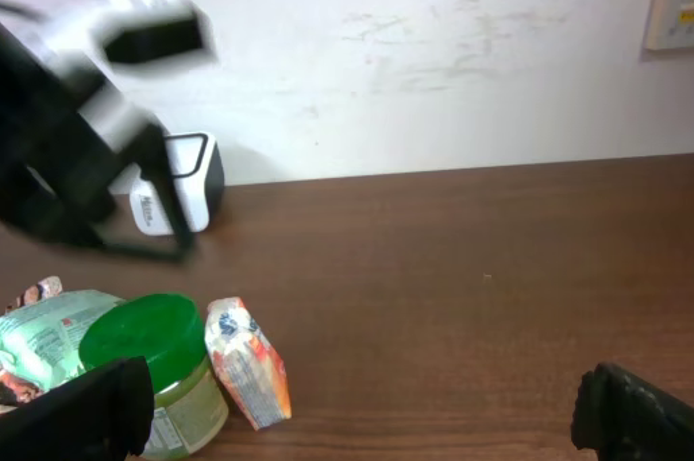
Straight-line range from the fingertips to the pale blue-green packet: 29 cm.
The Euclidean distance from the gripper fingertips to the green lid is 20 cm.
